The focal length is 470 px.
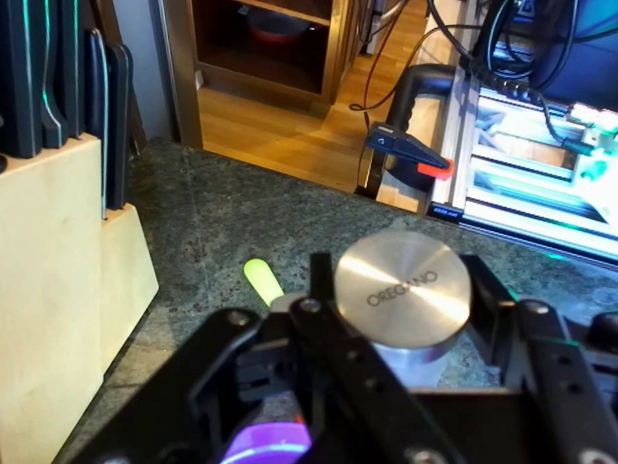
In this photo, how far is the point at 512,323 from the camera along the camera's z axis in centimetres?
12.1

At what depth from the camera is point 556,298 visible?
0.447 metres

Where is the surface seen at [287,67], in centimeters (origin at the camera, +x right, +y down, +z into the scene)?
(-9.5, -72.5, 208.5)

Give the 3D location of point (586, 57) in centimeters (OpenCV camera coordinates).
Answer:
(35.5, -22.4, 60.8)

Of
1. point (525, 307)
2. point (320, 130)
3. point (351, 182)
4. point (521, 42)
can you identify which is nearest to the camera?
point (525, 307)

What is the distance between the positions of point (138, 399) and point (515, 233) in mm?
491

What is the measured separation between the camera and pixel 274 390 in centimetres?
12.0

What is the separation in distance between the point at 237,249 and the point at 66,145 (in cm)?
22.2

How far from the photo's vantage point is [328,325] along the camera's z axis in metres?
0.115

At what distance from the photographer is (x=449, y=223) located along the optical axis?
0.499 metres

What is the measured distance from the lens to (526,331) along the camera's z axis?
0.111 metres

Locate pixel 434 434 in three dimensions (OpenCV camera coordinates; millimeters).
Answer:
(20, 32, 74)

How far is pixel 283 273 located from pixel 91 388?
0.595ft

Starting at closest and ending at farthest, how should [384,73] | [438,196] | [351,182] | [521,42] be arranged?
[438,196]
[521,42]
[351,182]
[384,73]

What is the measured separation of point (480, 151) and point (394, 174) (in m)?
0.109

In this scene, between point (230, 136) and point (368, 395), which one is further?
point (230, 136)

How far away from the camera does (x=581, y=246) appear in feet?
1.647

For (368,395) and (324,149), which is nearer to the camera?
(368,395)

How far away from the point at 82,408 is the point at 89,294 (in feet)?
0.313

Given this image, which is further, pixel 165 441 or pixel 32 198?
pixel 32 198

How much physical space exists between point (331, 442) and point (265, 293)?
337mm

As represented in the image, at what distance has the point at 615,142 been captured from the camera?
0.525 metres

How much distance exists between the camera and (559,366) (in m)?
0.095
